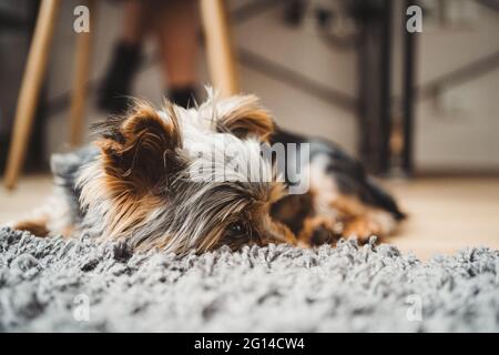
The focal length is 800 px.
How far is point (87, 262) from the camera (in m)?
0.730
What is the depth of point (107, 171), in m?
0.772
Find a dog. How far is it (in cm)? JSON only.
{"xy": [191, 196], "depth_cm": 78.8}
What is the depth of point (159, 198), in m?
0.793
